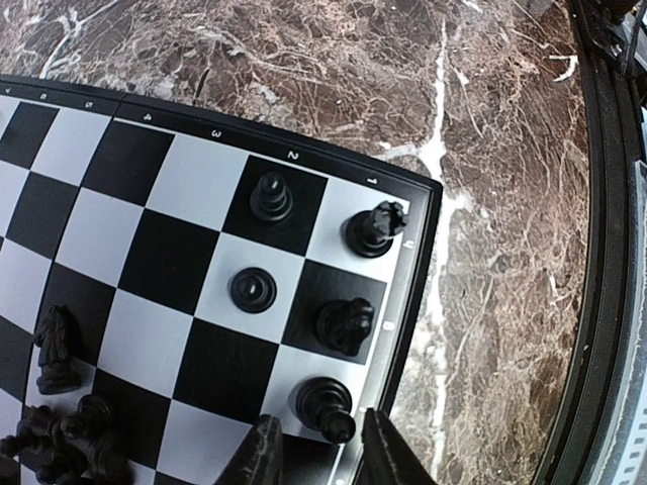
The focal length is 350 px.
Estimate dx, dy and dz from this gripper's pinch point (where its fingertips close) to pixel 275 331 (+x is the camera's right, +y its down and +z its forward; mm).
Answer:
(-16, -24, 24)

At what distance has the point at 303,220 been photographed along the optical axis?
0.125 metres

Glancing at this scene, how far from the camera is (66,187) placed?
11.6 cm

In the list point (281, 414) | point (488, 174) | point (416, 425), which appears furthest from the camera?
point (488, 174)

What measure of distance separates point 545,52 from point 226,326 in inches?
10.51

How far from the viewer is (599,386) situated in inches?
5.75

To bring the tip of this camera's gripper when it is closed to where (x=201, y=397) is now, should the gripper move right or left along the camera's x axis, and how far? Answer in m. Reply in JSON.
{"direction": "left", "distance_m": 0.042}

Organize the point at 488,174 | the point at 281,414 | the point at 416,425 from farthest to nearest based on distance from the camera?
the point at 488,174, the point at 416,425, the point at 281,414

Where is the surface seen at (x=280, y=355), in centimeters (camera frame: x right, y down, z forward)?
(-1.2, 3.8, 11.6)

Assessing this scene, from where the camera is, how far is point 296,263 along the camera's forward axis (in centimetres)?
12.2

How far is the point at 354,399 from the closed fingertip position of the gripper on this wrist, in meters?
0.026

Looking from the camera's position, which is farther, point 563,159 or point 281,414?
point 563,159

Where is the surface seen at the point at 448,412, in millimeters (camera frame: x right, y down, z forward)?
(60, 75, 135)

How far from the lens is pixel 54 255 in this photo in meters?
0.111

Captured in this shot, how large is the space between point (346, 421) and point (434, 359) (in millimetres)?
69

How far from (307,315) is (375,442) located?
5.1 centimetres

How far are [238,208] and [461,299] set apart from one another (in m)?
0.103

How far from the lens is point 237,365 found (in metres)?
0.113

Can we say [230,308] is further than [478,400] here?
No

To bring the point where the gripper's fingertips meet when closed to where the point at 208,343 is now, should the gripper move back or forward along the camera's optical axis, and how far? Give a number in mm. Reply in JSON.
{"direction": "forward", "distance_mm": 21}

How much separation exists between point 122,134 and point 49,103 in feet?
0.168

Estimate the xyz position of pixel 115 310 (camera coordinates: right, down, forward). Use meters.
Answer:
(-0.072, 0.024, 0.111)

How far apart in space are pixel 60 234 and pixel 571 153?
0.893ft

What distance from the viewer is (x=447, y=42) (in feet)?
0.562

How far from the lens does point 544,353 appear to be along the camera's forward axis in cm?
14.5

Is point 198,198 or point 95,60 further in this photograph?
point 95,60

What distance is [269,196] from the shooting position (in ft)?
0.360
